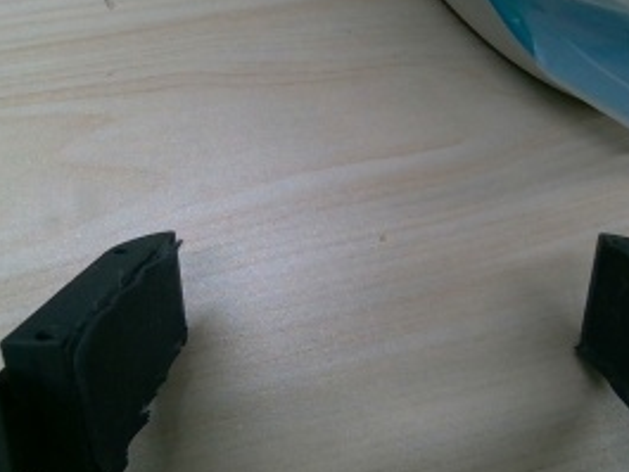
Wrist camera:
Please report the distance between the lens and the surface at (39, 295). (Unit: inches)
4.7 inches from the camera.
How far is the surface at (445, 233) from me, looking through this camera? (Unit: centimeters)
Around 12.3 centimeters.
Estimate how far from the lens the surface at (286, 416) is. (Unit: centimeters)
Its depth is about 10.6 centimeters.
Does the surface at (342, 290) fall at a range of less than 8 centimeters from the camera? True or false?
false
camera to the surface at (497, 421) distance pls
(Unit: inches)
I'd estimate 4.1 inches.
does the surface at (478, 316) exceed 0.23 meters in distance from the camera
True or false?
false
